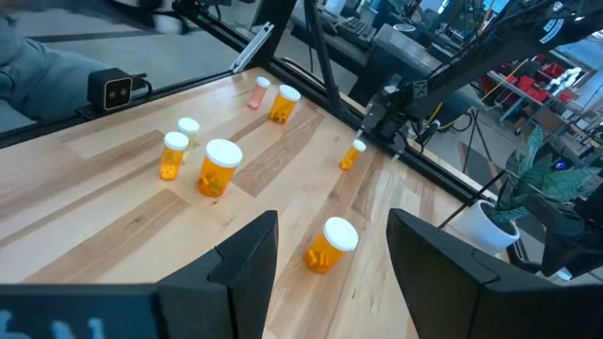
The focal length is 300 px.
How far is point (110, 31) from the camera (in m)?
2.00
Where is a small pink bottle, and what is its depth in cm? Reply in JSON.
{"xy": [262, 83], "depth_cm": 59.2}
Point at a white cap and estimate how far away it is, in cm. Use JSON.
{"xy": [222, 151], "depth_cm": 37.4}
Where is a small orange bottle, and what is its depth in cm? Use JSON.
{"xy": [359, 147], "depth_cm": 57.8}
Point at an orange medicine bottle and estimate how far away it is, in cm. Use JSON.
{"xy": [335, 240], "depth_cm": 35.5}
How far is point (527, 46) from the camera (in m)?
0.48
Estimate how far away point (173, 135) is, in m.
0.36
